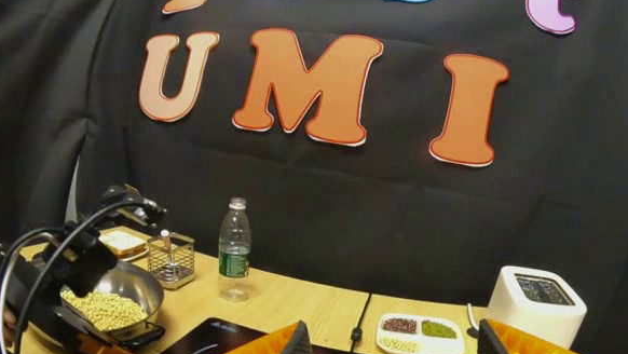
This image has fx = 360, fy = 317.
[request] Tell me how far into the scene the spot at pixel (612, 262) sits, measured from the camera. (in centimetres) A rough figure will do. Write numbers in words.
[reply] fifty-nine centimetres
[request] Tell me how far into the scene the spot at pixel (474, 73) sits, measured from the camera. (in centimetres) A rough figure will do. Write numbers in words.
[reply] sixty-seven centimetres
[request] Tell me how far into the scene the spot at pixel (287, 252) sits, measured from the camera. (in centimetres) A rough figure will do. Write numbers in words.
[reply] eighty-one centimetres
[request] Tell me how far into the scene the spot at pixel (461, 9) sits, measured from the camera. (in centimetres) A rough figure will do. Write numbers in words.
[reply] sixty-seven centimetres
